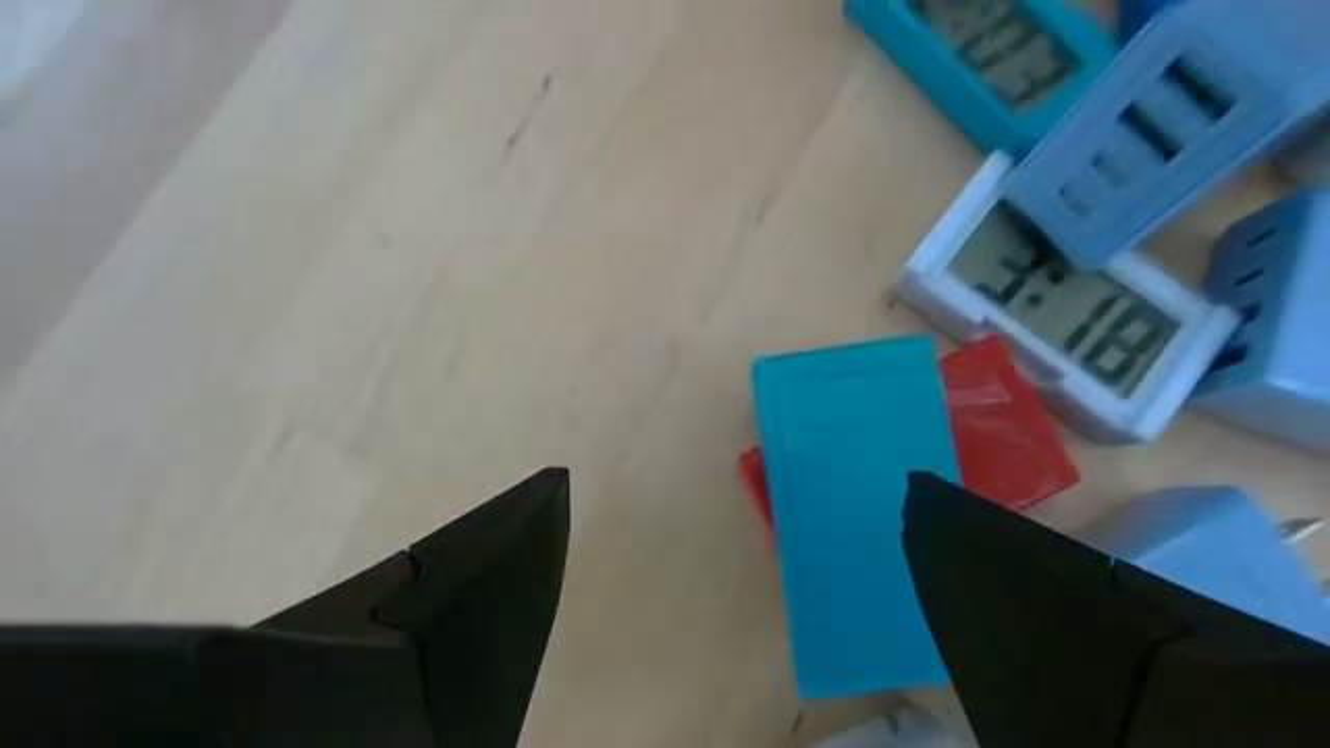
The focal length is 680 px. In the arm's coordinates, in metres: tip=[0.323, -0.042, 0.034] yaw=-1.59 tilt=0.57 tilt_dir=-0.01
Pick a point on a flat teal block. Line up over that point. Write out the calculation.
Flat teal block: pixel (853, 510)
Where the gripper would land: (717, 508)
Gap right in the image ≈ 0.022 m
Gap up in the image ≈ -0.002 m
Image right, in the arm's axes = (cos(yaw), sin(yaw)) = (cos(-1.59), sin(-1.59)) = (-0.019, -1.000)
Image up, in the arm's axes = (-sin(yaw), cos(yaw)) = (1.000, -0.019)
Move = gap right × image right + gap up × image up = 0.022 × (-0.019, -1.000) + (-0.002) × (1.000, -0.019) = (-0.002, -0.022) m
Target = tip + move = (0.323, -0.042) + (-0.002, -0.022) = (0.321, -0.064) m
Distance to move = √((-0.002)² + (-0.022)²) = 0.022 m
Lined up before the move (within 0.02 m)? 0.022 ≥ 0.02, so no
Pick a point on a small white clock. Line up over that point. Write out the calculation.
Small white clock: pixel (1060, 312)
Where the gripper would land: (717, 508)
Gap right in the image ≈ 0.073 m
Gap up in the image ≈ 0.040 m
Image right, in the arm's axes = (cos(yaw), sin(yaw)) = (cos(-1.59), sin(-1.59)) = (-0.019, -1.000)
Image up, in the arm's axes = (-sin(yaw), cos(yaw)) = (1.000, -0.019)
Move = gap right × image right + gap up × image up = 0.073 × (-0.019, -1.000) + 0.040 × (1.000, -0.019) = (0.039, -0.074) m
Target = tip + move = (0.323, -0.042) + (0.039, -0.074) = (0.362, -0.116) m
Distance to move = √(0.039² + (-0.074)²) = 0.084 m
Lined up before the move (within 0.02 m)? 0.084 ≥ 0.02, so no
